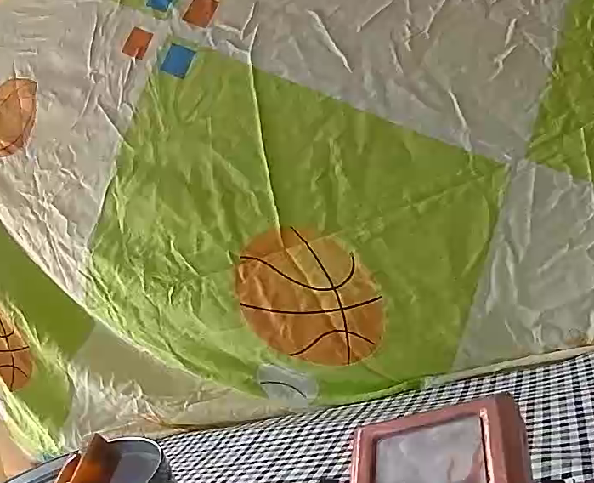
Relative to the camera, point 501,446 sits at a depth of 9.8 centimeters.
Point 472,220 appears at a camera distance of 48.7 centimeters.
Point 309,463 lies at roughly 43.1 centimeters from the camera.
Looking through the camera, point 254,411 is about 60.5 centimeters away.
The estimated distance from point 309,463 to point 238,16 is 47.6 centimeters.
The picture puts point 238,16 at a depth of 56.1 centimeters.
